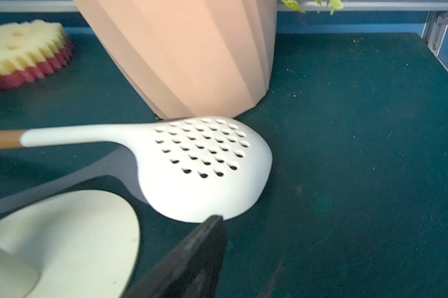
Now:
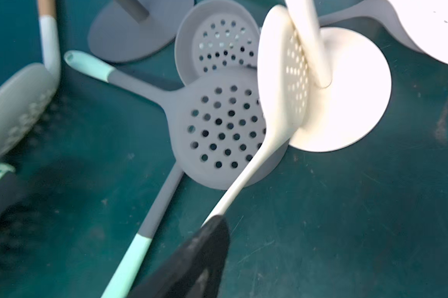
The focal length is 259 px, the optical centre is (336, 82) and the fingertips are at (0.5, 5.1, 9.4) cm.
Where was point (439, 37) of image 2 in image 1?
[175, 192]
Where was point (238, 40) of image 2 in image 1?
out of view
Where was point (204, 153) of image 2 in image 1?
out of view
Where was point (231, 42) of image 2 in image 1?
out of view
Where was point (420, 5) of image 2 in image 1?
[163, 154]
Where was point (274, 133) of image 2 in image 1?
out of view
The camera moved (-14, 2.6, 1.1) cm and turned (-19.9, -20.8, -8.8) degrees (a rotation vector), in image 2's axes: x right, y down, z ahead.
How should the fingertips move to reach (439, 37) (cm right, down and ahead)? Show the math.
In image 1: (175, 192)
Lens distortion: small
With the camera's turn undone = (175, 192) rotated by (19.9, 20.8, 8.8) degrees = (286, 74)
Shift in x = 286 − 439 = -153 px
Pixels from centre = 286 − 336 = -50 px
Depth = (focal length × move right − pixels from centre × move ahead) ÷ shift = (259 × (-14) − (-50) × 1.1) ÷ (-153) = (-3626 − (-55)) ÷ (-153) = -3571 ÷ (-153) = 23.3 cm
Right of the camera ≈ 9.2 cm
Down from the camera ≈ -3.8 cm
Offset = (right, down, depth) − fingertips = (9.2, -3.8, 23.3) − (0.5, 5.1, 9.4) = (8.7, -8.9, 13.9) cm
Would the fingertips close on that exact spot? no
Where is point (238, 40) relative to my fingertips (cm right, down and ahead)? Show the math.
In image 1: out of view, so can't triangulate
Depth ≈ 27.6 cm
Right of the camera ≈ -10.5 cm
Down from the camera ≈ -4.2 cm
Offset = (right, down, depth) − fingertips = (-10.5, -4.2, 27.6) − (0.5, 5.1, 9.4) = (-11.0, -9.3, 18.2) cm
Would the fingertips close on that exact spot? no
